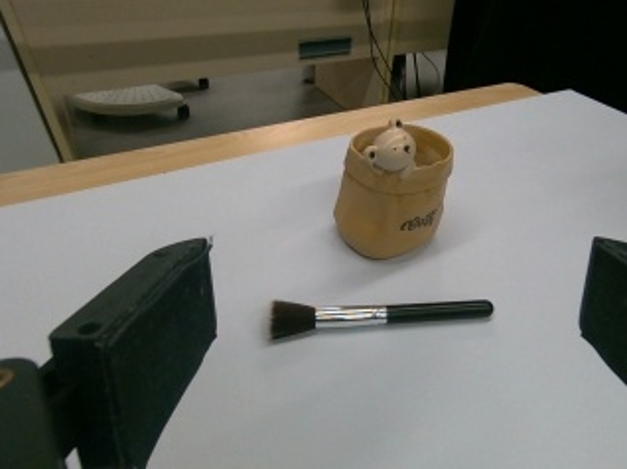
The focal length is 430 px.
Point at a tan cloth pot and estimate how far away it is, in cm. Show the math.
Location: (389, 207)
Opposite edges: (342, 181), (443, 201)
Size in the image = sqrt((443 - 342)^2 + (201 - 181)^2) = 103 px
Real size ≈ 7.5 cm
Distance = focal length * real size / size in the image = 430 * 7.5 / 103 = 31.3 cm
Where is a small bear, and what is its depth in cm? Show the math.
Location: (391, 152)
Opposite edges: (377, 172), (411, 136)
Size in the image = sqrt((411 - 377)^2 + (172 - 136)^2) = 50 px
Real size ≈ 3.1 cm
Distance = focal length * real size / size in the image = 430 * 3.1 / 50 = 26.7 cm
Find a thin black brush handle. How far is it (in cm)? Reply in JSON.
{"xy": [474, 308], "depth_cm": 28.1}
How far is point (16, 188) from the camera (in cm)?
39.4
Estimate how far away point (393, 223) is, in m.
0.300
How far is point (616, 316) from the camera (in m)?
0.083
